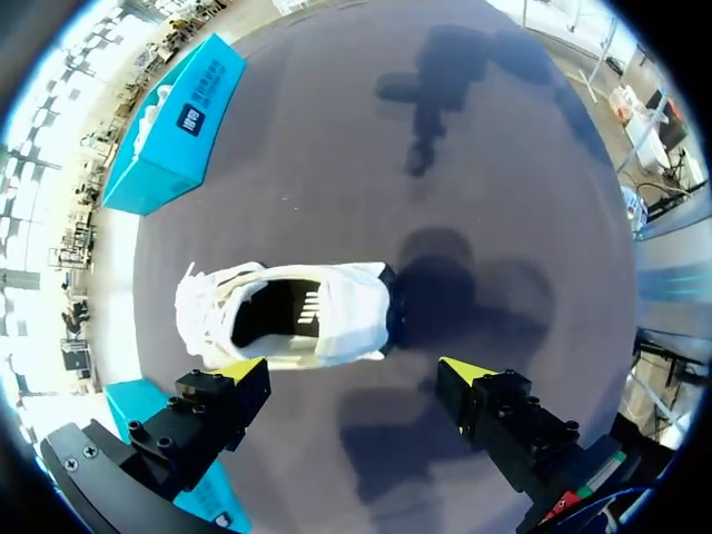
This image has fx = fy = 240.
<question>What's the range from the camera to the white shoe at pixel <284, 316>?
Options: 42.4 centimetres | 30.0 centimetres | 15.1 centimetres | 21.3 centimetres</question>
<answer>21.3 centimetres</answer>
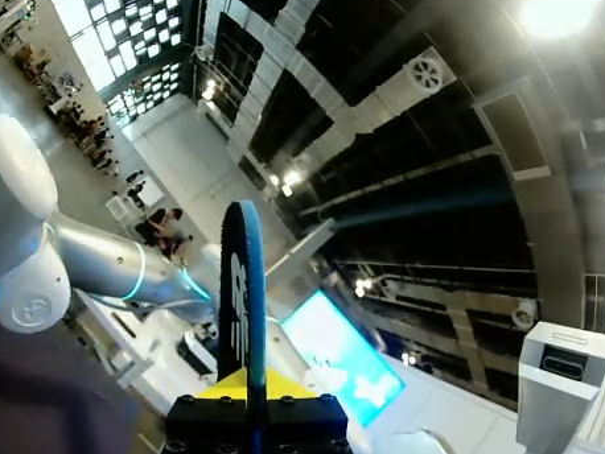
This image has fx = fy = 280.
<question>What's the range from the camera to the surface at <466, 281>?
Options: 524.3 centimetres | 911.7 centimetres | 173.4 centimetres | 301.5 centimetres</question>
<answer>524.3 centimetres</answer>
